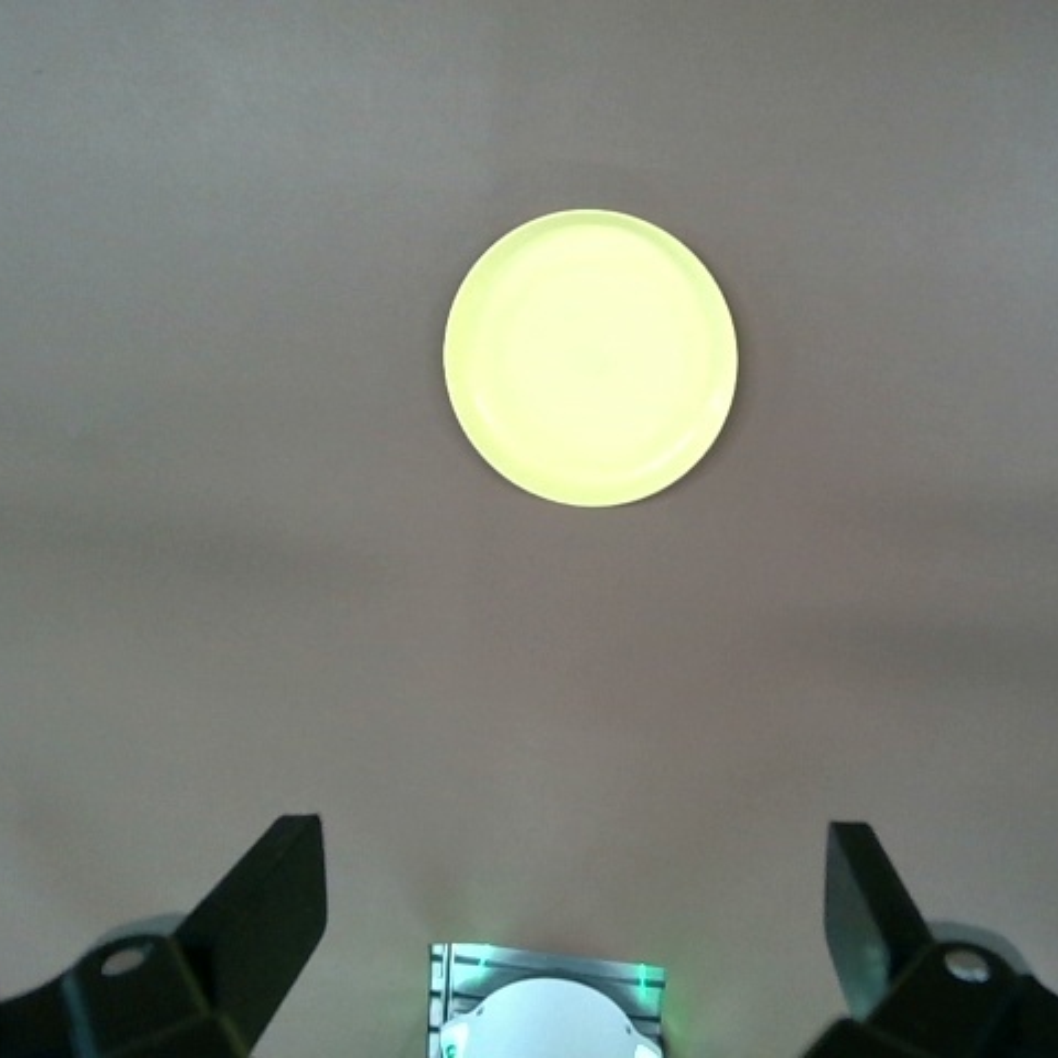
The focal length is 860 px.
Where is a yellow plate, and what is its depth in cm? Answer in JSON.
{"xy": [587, 340], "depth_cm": 54.7}
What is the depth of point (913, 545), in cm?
58.1
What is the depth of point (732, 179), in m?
0.516
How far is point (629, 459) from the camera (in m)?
0.567
